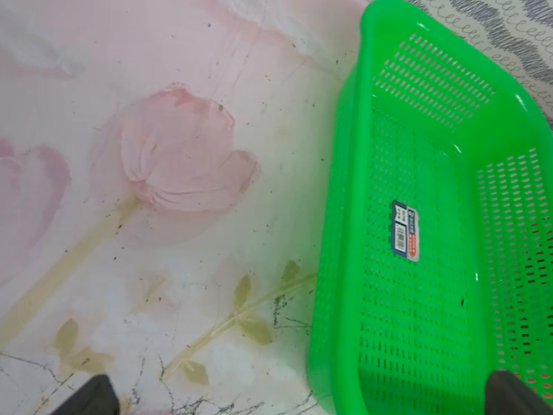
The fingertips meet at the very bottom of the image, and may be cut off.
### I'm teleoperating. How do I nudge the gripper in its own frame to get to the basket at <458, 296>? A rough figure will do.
right: 6 in, then down: 7 in, then forward: 9 in

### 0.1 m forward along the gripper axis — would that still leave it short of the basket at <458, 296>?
yes

